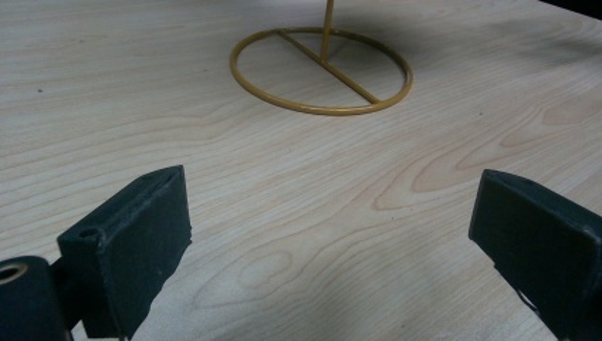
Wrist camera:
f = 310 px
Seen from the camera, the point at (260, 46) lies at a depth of 298 millimeters.
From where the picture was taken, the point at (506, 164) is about 199 millimeters away.
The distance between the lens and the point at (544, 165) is 201 millimeters.
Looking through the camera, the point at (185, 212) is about 86 millimeters away.
